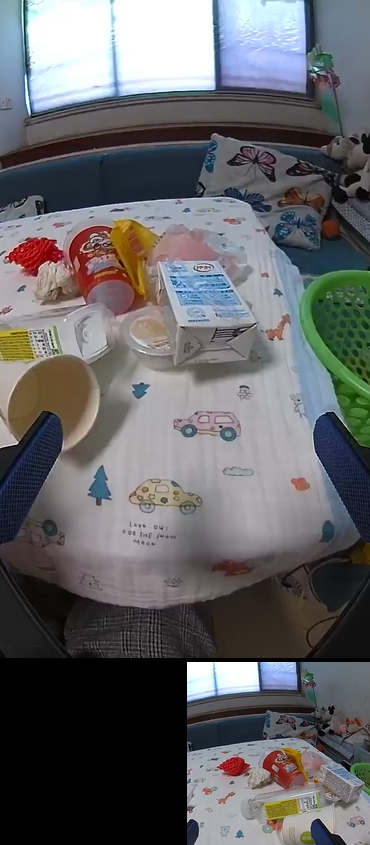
The direct distance between the crumpled tissue at x=258, y=776 and the red snack cup at x=282, y=768 works out to 6.4 cm.
Between the blue sofa at x=217, y=734 and the white paper cup at x=300, y=830, the object deeper in the scene is the blue sofa.
In the depth comparison of the red snack cup at x=282, y=768 and the milk carton at x=341, y=782, the closer one is the milk carton.
Along the depth axis, the surface at x=205, y=765 lies beyond the surface at x=238, y=769 by 8.4 cm.
Along the camera's viewing axis, the surface at x=272, y=705 is 195.7 cm out.
Between the surface at x=306, y=724 and the crumpled tissue at x=258, y=776, the one closer to the camera is the crumpled tissue at x=258, y=776.
